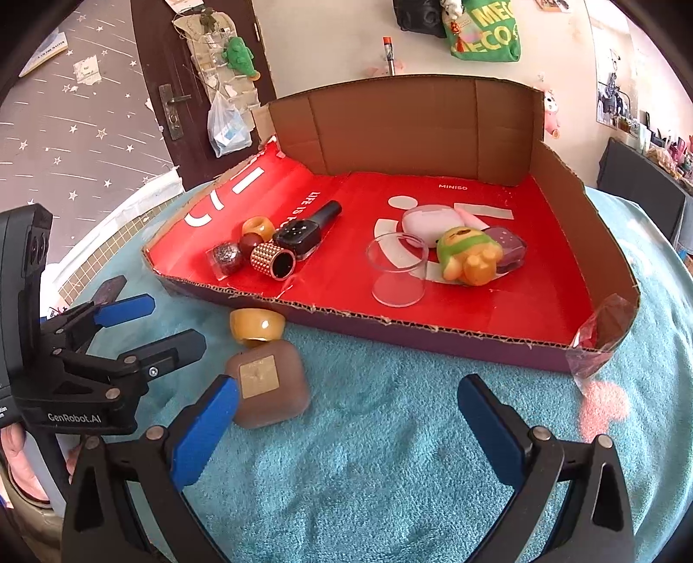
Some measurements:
pixel <481, 394> range from camera: 85 millimeters.
camera depth of pixel <303, 89>: 1105 millimeters.
pixel <376, 359>–pixel <315, 202> distance: 226 millimeters.
